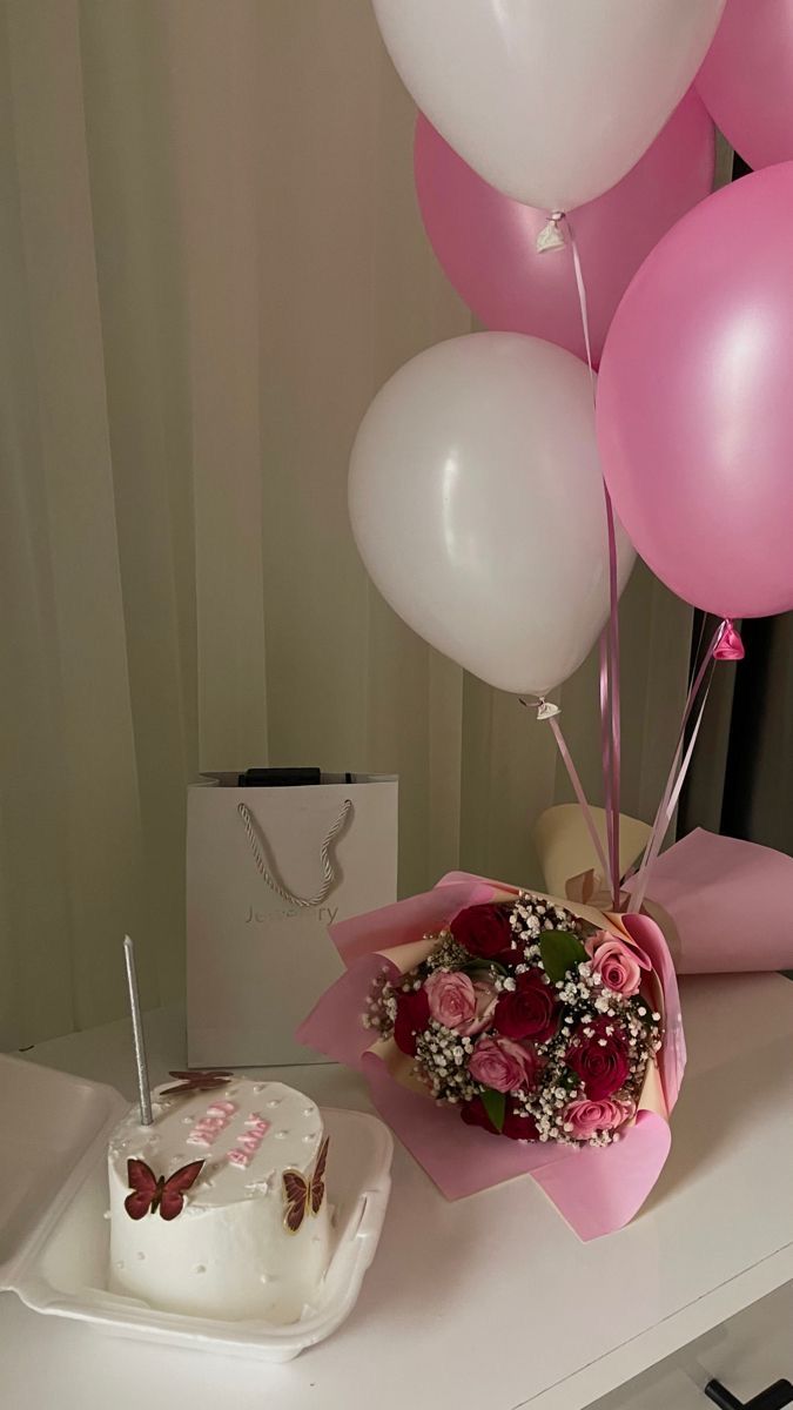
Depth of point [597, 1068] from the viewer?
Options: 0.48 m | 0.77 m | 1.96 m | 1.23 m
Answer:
1.23 m
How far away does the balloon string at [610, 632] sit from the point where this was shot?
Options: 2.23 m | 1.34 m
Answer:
1.34 m
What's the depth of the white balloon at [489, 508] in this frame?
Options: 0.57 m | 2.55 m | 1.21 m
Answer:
1.21 m
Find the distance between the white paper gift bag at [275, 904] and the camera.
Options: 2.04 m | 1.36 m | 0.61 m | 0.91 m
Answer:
1.36 m
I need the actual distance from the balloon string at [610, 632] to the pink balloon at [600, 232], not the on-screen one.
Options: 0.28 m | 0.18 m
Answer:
0.28 m
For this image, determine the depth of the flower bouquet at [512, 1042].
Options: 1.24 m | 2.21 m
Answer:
1.24 m
